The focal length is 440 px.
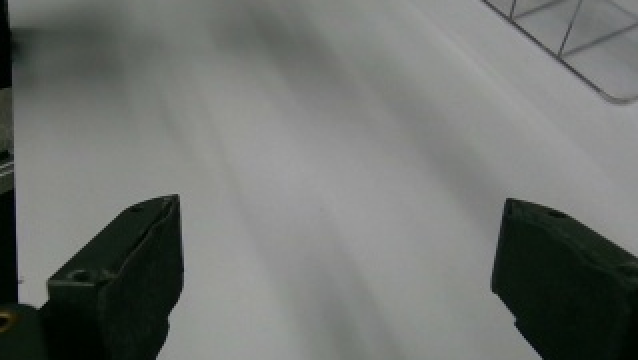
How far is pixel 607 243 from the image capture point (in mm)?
81

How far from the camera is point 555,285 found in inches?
3.27

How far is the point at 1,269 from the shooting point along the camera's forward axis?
33.6 centimetres

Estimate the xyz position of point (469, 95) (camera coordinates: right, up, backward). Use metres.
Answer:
(0.082, 0.047, -0.245)

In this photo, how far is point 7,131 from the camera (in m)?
1.234

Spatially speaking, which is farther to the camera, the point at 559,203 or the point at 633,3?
the point at 633,3

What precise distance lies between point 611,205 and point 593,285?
148 mm

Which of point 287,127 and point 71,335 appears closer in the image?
point 71,335

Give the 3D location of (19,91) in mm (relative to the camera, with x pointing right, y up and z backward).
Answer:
(-216, 64, -300)

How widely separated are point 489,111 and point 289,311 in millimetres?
148

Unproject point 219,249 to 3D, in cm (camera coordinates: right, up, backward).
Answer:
(-4.9, -3.4, -21.0)

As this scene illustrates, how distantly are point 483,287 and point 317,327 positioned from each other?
71mm

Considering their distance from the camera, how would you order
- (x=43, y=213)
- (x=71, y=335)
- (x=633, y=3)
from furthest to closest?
(x=633, y=3) > (x=43, y=213) > (x=71, y=335)

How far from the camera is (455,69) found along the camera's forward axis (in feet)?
0.847

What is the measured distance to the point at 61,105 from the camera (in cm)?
28.6

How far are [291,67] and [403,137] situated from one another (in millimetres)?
91

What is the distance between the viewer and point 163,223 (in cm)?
8.2

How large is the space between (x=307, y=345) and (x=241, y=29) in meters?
0.225

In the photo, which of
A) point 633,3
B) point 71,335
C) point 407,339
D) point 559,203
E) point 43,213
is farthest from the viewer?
point 633,3

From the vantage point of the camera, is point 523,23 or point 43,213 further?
point 523,23

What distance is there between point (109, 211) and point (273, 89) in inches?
4.70

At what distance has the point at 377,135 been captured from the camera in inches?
9.34

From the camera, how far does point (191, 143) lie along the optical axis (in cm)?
25.3
